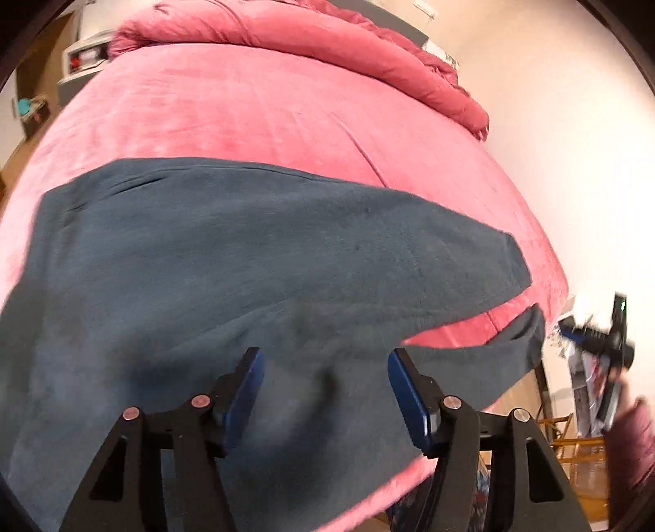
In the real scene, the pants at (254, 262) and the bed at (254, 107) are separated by 29.2 centimeters, point to point.
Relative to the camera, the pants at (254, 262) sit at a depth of 21.5 centimeters.
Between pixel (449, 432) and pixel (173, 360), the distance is 17.8 centimeters.
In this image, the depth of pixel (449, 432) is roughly 6.3 centimeters.
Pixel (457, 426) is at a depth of 6.1 centimeters.
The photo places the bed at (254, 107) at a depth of 31.9 centimeters.
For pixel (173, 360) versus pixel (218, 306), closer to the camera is pixel (173, 360).
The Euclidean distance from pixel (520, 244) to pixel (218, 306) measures 78.8 centimeters.
